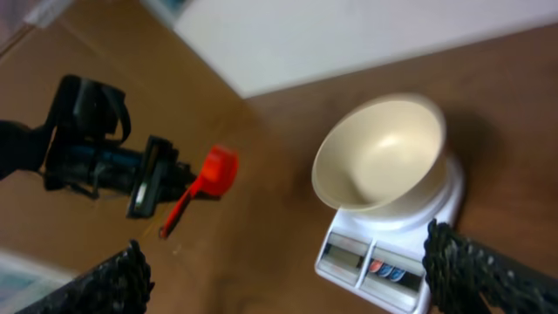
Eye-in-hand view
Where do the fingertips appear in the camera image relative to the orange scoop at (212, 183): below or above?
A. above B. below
B. below
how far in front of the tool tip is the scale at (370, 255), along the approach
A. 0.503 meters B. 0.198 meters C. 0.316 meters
B. 0.198 meters
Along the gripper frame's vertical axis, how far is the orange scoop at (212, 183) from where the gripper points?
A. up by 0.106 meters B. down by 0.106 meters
B. down by 0.106 meters
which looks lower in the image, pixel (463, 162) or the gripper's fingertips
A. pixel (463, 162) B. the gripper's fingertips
B. the gripper's fingertips
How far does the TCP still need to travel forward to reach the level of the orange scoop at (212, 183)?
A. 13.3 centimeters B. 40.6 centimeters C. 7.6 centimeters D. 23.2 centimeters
D. 23.2 centimeters
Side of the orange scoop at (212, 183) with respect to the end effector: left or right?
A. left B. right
A. left
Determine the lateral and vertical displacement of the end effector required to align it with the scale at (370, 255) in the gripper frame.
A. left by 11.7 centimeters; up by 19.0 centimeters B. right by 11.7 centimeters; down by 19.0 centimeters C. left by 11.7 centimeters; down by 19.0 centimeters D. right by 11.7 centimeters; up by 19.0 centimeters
B. right by 11.7 centimeters; down by 19.0 centimeters
